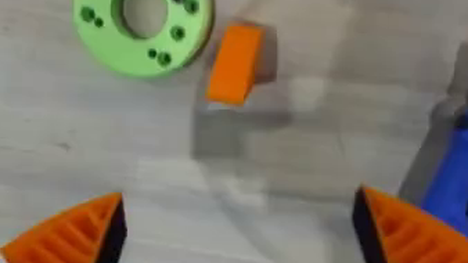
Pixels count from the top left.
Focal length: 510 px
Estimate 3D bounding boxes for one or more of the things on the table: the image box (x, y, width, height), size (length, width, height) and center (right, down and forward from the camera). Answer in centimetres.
- orange block: [206, 24, 57, 81]; [3.9, 2.2, 8.8]; [0.4, -4.3, 30.7] cm

